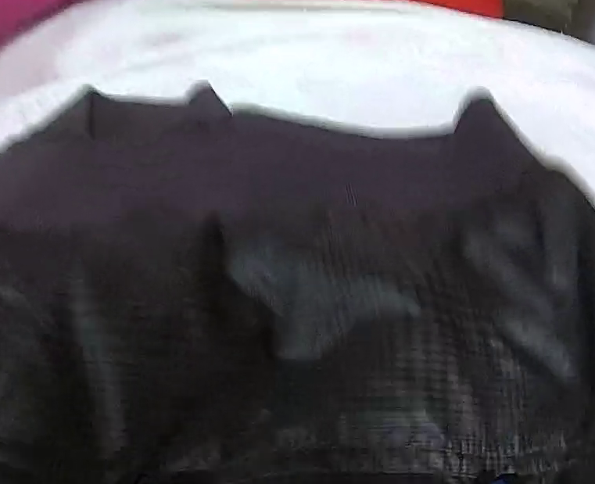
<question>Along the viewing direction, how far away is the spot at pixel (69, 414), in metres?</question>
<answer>0.121 m.</answer>
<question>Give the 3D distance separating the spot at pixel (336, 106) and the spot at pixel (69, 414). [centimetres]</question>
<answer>26.0 cm.</answer>
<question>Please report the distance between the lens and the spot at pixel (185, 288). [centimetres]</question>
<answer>15.0 cm.</answer>
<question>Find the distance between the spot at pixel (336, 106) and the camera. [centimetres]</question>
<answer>31.9 cm.</answer>
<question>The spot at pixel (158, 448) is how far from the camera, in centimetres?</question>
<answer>11.6 cm.</answer>
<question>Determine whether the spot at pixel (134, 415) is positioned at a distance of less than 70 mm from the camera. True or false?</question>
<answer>False.</answer>
